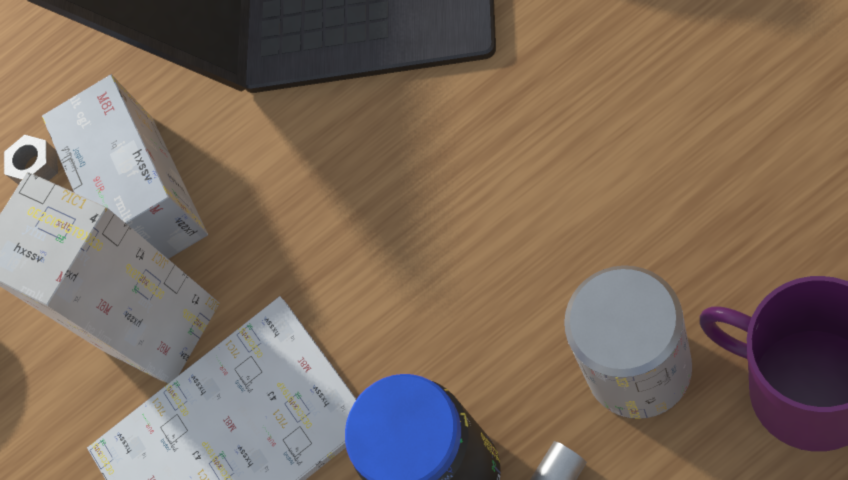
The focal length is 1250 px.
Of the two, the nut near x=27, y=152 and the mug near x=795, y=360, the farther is the nut.
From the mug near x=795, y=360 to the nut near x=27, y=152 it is 0.656 m.
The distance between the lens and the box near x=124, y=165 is 0.962 m.
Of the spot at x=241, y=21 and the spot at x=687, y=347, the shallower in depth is the spot at x=687, y=347.
